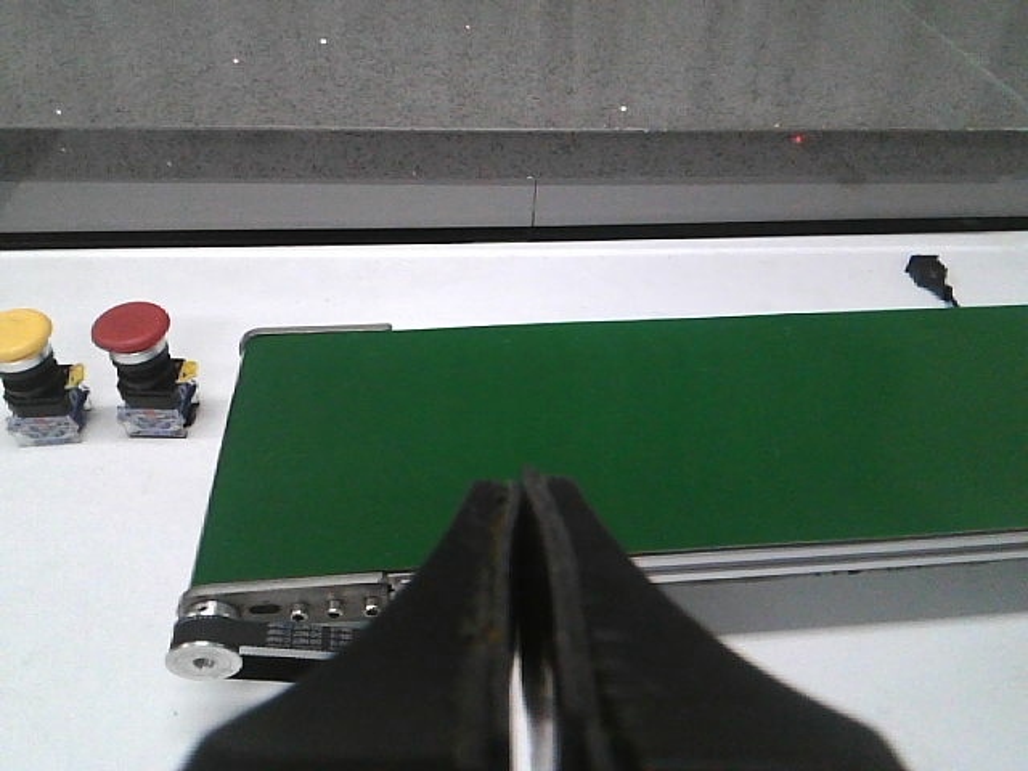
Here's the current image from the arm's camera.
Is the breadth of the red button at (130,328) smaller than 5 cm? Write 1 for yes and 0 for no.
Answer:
1
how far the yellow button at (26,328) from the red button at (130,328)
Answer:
5 cm
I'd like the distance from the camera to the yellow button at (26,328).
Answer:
41 cm
